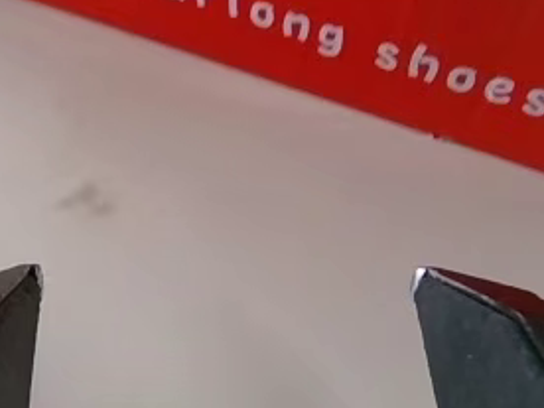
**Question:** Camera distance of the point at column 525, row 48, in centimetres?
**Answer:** 17.9 cm

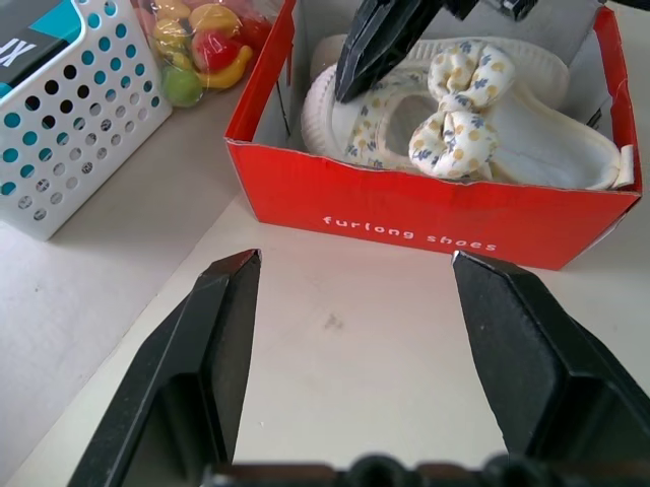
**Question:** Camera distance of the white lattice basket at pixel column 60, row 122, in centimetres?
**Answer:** 24.5 cm

